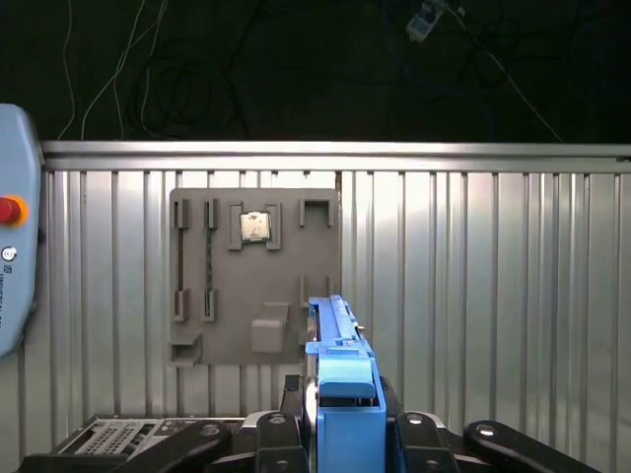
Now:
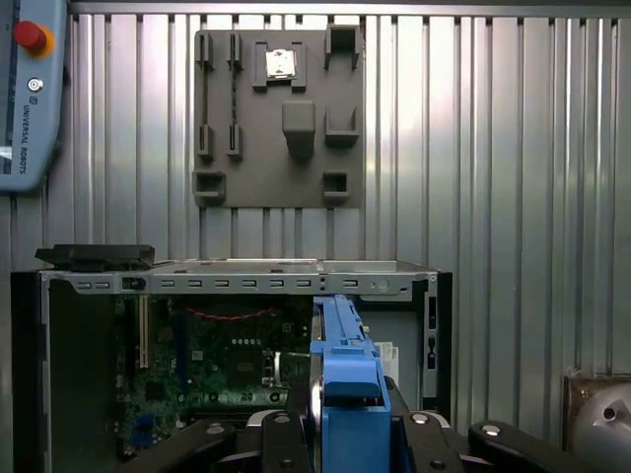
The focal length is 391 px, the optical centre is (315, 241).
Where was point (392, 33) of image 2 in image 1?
[369, 186]
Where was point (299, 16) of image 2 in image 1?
[274, 172]
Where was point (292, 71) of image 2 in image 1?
[267, 234]
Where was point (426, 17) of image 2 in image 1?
[402, 171]
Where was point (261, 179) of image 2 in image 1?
[238, 337]
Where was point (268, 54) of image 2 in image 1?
[243, 217]
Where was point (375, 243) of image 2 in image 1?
hidden
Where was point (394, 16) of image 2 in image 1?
[370, 171]
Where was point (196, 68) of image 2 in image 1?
[171, 229]
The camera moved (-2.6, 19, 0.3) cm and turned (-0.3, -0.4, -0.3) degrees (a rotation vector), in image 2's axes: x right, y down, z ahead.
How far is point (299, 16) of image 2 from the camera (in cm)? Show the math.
Match in image 1: (274, 172)
Lens distortion: small
Without the rotation = (274, 172) rotated by (0.3, 0.4, 0.3) degrees = (277, 170)
Parallax in y = 170 - 16 = 154 px
Pixels from centre = 170 - 241 = -71 px
Depth = (focal length * move down - pixels from centre * move ahead) / parallax = (391 * 19 - (-71) * 0.3) / 154 = (7429 - (-21.3)) / 154 = 7450.3 / 154 = 48.4 cm
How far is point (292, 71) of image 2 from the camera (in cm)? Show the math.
Match in image 1: (267, 234)
Lens distortion: small
Without the rotation = (267, 234) rotated by (0.3, 0.4, 0.3) degrees = (270, 232)
Parallax in y = 232 - 71 = 161 px
Pixels from centre = 232 - 241 = -9 px
Depth = (focal length * move down - pixels from centre * move ahead) / parallax = (391 * 19 - (-9) * 0.3) / 161 = (7429 - (-2.7)) / 161 = 7431.7 / 161 = 46.2 cm
